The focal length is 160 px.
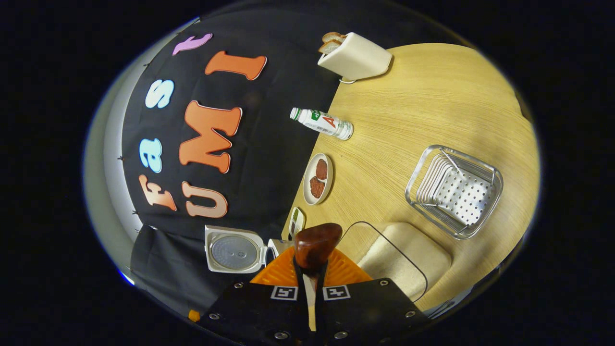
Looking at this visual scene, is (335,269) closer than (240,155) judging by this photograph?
Yes

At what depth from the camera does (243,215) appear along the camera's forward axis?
888mm

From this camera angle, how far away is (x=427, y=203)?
0.185 m

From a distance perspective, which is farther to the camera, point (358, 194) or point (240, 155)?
point (240, 155)

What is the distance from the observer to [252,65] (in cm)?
48.6

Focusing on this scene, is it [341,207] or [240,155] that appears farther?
[240,155]

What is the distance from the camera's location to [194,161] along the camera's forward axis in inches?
24.82

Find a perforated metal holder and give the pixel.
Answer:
[456, 190]

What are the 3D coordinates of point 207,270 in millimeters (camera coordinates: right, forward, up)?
(-662, 659, -694)

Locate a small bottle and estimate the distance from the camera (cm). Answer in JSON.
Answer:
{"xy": [322, 122], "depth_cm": 39.9}

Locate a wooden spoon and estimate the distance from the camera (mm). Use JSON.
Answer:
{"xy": [314, 245], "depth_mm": 86}

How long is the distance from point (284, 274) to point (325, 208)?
0.438 meters

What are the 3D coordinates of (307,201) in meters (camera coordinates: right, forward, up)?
(-0.004, 0.612, -0.114)

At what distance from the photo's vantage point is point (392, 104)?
0.286 metres

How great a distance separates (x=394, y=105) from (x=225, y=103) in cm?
65.8

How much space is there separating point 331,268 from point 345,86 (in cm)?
66.5

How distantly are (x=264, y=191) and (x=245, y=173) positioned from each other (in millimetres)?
163

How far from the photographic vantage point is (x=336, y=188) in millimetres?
475

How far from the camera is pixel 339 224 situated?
16.29 inches

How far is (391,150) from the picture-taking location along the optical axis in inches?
11.36
